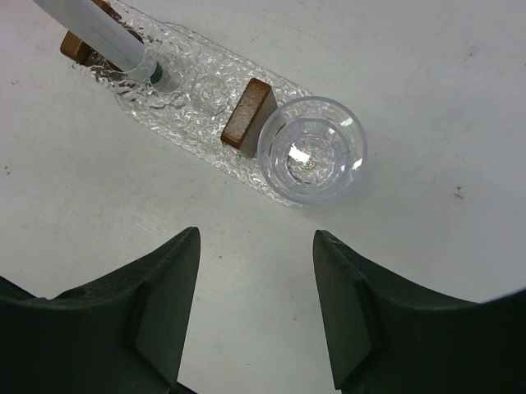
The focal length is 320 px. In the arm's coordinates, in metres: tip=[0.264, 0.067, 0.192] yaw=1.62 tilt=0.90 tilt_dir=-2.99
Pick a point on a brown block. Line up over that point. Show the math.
Brown block: pixel (256, 106)
Going straight down, the gripper lands at: (280, 218)
Gap right in the image ≈ -0.014 m
Gap up in the image ≈ 0.095 m
Image right, in the arm's axes = (cos(yaw), sin(yaw)) = (cos(1.62), sin(1.62)) = (-0.049, 0.999)
Image up, in the arm's axes = (-sin(yaw), cos(yaw)) = (-0.999, -0.049)
Move = gap right * image right + gap up * image up = -0.014 * (-0.049, 0.999) + 0.095 * (-0.999, -0.049) = (-0.094, -0.019) m
New position = tip + move = (0.264, 0.067) + (-0.094, -0.019) = (0.170, 0.048) m
Distance to move = sqrt((-0.094)^2 + (-0.019)^2) = 0.096 m
Already lined up (within 0.02 m)? 0.096 >= 0.02, so no
